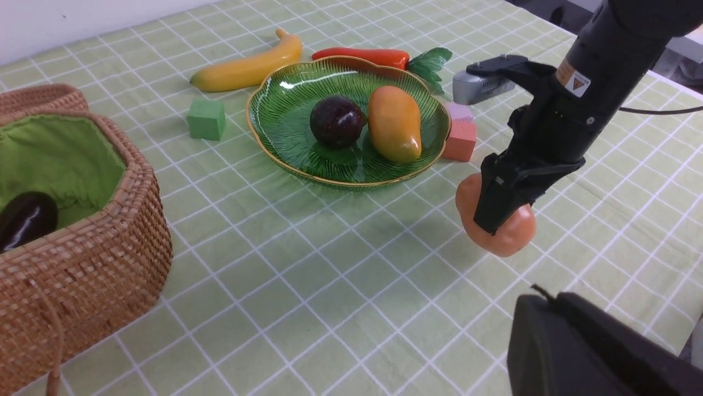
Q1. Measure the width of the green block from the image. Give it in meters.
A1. 0.042 m.

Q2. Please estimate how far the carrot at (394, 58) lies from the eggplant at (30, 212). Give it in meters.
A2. 0.472 m.

